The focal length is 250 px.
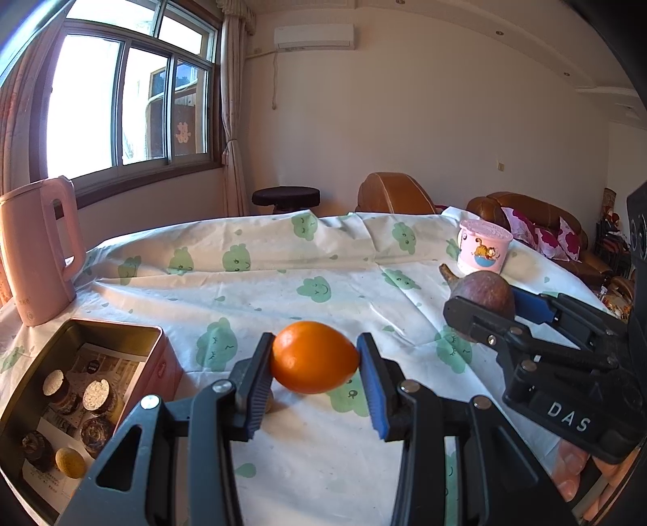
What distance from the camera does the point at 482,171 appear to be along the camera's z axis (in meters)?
2.05

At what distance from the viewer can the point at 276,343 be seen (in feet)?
0.33

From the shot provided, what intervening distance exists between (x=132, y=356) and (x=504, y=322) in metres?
0.30

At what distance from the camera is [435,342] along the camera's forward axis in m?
0.23

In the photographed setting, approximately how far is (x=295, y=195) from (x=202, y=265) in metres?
1.72

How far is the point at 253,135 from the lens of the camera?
7.172 ft

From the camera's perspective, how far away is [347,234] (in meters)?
0.40

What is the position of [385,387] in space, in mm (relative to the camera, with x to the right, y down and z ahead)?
(24, 38, 78)

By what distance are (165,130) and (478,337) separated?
1.99 meters

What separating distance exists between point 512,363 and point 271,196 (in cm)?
205.2

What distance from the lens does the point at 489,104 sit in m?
1.66

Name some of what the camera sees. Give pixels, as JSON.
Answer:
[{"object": "pale pink electric kettle", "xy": [37, 251]}]

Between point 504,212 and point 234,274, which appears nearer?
point 234,274

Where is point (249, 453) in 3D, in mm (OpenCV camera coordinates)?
(-45, 118, 131)

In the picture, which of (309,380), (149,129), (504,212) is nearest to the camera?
(309,380)

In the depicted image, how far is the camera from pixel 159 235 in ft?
1.16

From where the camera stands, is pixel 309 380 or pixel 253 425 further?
pixel 309 380

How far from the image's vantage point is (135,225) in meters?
1.14
